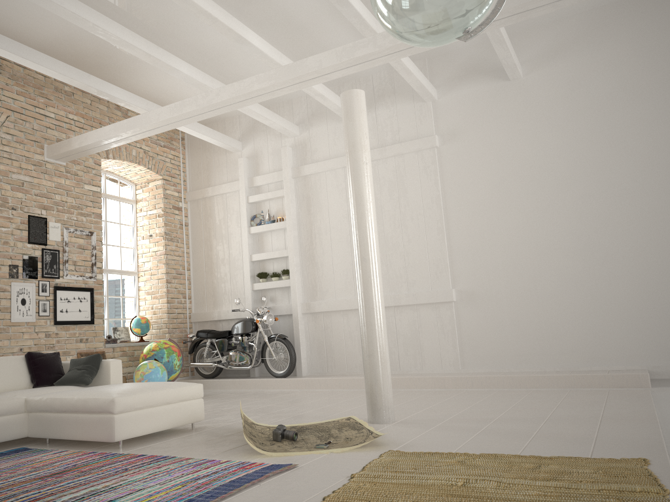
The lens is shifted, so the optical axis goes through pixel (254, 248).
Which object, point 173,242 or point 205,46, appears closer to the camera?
point 205,46

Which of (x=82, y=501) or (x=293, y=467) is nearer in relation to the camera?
(x=82, y=501)

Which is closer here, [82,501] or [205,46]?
[82,501]

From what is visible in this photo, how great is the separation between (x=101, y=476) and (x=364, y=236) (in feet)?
9.92

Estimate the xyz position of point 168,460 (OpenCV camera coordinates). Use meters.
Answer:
(-0.60, 1.48, 4.06)

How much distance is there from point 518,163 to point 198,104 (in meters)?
4.38

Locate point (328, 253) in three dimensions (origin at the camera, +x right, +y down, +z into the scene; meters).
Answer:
(1.17, 0.09, 9.24)

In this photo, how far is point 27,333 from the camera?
301 inches

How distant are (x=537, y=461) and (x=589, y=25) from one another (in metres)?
6.47

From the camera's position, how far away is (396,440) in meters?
4.30

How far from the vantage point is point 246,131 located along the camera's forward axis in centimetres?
1033

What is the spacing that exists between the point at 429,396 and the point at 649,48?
507cm

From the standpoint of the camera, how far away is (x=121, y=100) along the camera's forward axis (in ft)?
25.9

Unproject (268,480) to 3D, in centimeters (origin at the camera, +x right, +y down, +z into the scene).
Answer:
(8, 133, 333)

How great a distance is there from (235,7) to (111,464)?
213 inches

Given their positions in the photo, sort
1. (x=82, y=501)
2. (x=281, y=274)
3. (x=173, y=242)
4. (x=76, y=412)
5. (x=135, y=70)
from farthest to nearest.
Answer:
(x=173, y=242)
(x=281, y=274)
(x=135, y=70)
(x=76, y=412)
(x=82, y=501)

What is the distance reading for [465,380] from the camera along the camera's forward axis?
7.41 metres

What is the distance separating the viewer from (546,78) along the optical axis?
7.79m

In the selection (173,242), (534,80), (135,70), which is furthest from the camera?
(173,242)

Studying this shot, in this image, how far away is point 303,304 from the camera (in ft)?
30.5

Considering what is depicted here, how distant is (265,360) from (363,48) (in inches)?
203

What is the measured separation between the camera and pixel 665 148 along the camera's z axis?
6.99 meters

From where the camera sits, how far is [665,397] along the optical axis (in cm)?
585
